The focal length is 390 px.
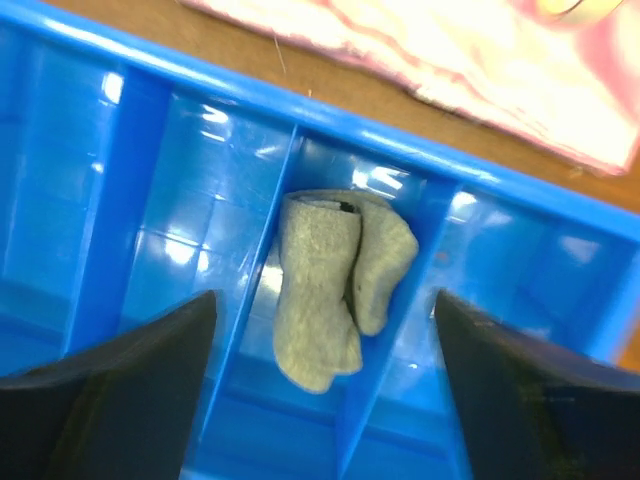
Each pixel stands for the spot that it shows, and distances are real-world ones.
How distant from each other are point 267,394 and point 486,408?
0.668ft

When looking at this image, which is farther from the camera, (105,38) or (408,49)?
(408,49)

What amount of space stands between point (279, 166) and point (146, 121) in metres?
0.077

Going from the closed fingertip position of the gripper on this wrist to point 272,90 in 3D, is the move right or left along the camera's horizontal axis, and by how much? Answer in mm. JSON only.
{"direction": "left", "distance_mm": 21}

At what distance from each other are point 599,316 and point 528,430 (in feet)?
0.449

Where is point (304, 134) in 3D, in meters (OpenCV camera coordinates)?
(-0.014, -0.066, 0.232)

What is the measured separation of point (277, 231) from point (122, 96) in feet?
0.354

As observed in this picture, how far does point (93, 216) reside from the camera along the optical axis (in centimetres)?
19.2

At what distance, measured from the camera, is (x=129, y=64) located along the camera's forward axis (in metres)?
0.155

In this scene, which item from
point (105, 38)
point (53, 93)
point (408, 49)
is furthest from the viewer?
point (53, 93)

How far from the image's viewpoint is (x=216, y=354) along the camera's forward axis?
0.271 meters

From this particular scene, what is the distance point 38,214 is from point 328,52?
209 mm

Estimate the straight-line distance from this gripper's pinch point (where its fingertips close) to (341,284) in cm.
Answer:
6.9

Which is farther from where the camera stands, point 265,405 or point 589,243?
point 265,405

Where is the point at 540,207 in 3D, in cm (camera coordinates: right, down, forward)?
(9.3, -1.7, 17.0)

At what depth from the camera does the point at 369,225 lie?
0.214 metres

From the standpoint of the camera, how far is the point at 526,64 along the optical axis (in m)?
0.218

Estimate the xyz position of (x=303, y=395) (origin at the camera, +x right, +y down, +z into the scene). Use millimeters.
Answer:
(-17, 105, 276)

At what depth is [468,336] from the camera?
113mm

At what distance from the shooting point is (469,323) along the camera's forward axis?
0.112 meters

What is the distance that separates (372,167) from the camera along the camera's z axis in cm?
24.1

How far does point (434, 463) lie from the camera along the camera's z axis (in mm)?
266

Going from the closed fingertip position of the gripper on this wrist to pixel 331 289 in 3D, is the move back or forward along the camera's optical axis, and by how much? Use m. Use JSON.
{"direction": "forward", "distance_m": 0.063}

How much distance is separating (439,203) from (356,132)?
0.070m

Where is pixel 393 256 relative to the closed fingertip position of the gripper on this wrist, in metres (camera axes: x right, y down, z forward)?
(0.035, -0.013, 0.056)

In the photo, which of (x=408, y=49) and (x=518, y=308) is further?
(x=518, y=308)

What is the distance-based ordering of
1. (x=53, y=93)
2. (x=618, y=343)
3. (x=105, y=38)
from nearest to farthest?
(x=105, y=38) < (x=618, y=343) < (x=53, y=93)
